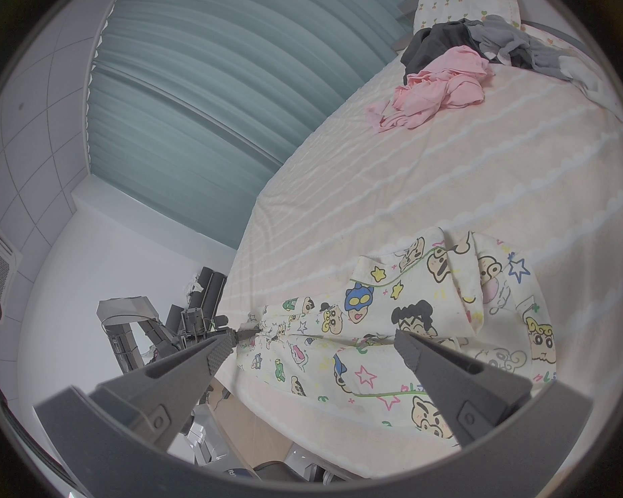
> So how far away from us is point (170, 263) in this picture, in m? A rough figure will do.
Point (170, 263) is at a depth of 1.96 m.
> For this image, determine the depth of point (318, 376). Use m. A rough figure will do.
Seen from the camera, point (318, 376) lies at a depth of 0.22 m.
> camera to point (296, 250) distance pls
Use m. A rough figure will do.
In camera coordinates, point (296, 250) has a depth of 0.49 m.
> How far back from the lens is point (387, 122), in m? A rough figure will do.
The camera depth at point (387, 122) is 0.38 m.
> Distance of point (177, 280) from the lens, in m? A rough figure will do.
In this image, the depth of point (177, 280) is roughly 1.97 m.
